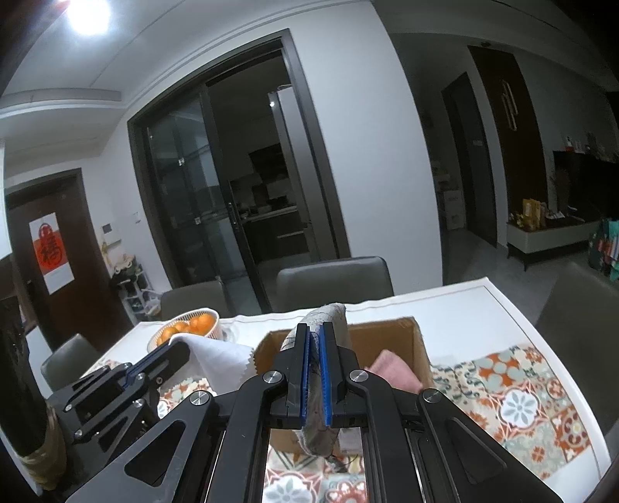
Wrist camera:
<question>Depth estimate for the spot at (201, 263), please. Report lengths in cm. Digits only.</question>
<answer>188.4</answer>
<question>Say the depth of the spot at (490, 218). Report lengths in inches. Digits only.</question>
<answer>90.1</answer>
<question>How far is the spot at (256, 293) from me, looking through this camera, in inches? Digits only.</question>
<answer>73.4</answer>
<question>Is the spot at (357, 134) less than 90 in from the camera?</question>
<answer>Yes.</answer>
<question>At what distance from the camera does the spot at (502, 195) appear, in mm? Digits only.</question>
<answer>1842</answer>
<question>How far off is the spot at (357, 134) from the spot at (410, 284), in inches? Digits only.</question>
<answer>39.8</answer>
